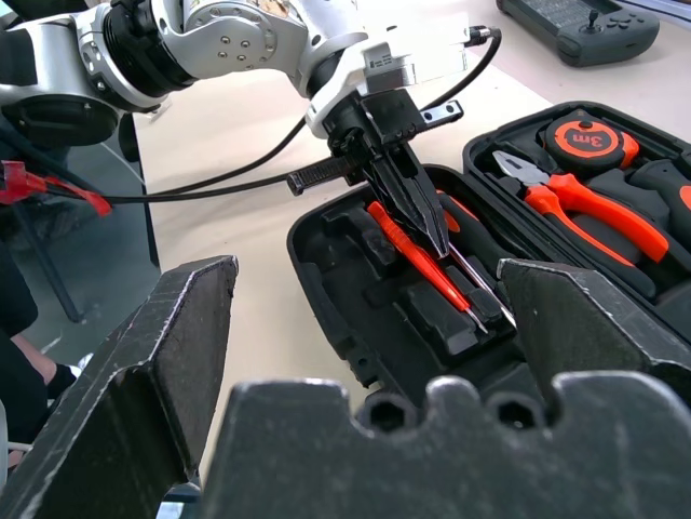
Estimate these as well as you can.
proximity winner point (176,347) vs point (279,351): point (176,347)
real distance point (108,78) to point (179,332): 27 cm
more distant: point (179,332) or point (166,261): point (166,261)
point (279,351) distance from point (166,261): 13 cm
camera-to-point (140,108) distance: 30 cm
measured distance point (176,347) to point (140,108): 29 cm
